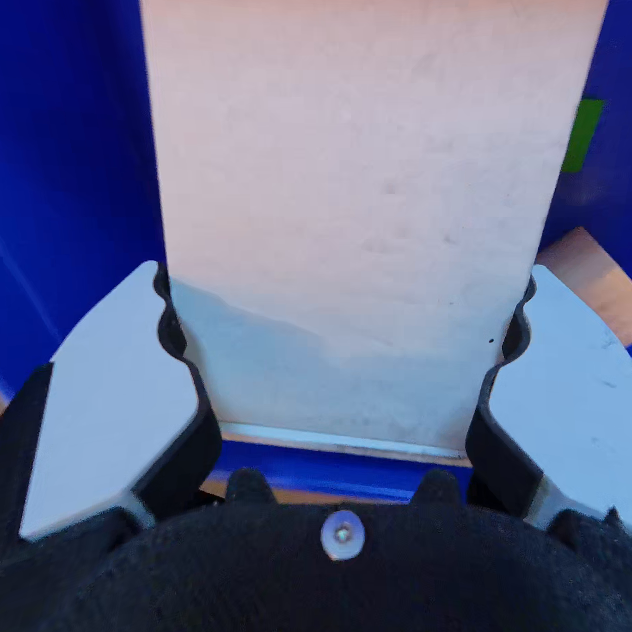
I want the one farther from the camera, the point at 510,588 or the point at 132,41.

point at 132,41

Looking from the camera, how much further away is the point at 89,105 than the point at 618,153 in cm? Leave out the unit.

2.3

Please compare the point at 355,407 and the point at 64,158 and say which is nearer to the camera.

point at 355,407

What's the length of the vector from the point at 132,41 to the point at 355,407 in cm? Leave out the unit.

17.5

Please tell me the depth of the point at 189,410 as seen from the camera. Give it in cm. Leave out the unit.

7.5

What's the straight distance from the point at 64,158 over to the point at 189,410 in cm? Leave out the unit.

13.6

